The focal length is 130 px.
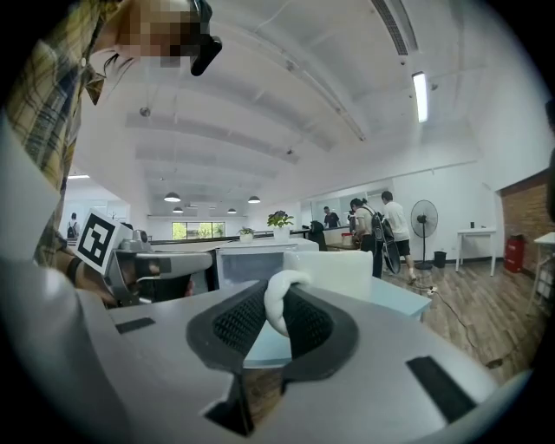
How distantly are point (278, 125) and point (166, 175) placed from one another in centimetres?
428.3

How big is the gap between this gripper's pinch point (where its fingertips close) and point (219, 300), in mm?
47

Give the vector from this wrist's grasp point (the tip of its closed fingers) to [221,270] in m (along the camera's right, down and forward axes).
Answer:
(-0.229, 0.161, 0.396)

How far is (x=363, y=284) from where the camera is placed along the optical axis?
10.8 centimetres

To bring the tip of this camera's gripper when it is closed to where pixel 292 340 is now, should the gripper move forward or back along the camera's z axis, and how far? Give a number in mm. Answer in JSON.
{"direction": "back", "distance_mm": 25}

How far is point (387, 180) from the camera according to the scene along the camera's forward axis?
106.29 inches

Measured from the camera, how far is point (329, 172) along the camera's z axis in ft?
12.667

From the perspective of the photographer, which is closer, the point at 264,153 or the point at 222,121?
the point at 222,121

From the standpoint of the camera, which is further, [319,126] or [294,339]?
[319,126]

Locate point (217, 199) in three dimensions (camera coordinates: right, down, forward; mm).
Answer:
(-2832, -942, 5740)

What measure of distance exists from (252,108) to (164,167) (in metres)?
3.606

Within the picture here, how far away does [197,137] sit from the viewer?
285.8cm

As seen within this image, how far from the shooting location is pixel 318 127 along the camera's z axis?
2.840 meters

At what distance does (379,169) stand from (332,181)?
140.5cm

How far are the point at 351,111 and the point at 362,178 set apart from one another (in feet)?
5.688

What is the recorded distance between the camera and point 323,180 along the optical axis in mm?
4052

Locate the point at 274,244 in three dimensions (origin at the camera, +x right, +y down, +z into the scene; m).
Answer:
(-0.014, 0.104, 0.522)

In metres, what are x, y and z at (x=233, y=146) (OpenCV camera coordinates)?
(-1.313, -2.172, 3.481)

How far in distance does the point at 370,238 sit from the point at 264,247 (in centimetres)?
161.7

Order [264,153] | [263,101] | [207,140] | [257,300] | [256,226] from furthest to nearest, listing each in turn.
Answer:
[256,226]
[264,153]
[207,140]
[263,101]
[257,300]

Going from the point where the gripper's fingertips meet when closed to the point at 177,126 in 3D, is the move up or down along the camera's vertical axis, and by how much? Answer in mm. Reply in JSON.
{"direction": "up", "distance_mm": 2354}

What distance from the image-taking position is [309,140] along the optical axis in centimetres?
315.5

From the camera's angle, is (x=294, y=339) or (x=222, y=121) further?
(x=222, y=121)

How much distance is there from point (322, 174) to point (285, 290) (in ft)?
14.673

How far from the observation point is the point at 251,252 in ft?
1.687

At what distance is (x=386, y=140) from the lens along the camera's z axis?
2.453 meters

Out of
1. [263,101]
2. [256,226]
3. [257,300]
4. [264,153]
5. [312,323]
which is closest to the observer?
[312,323]
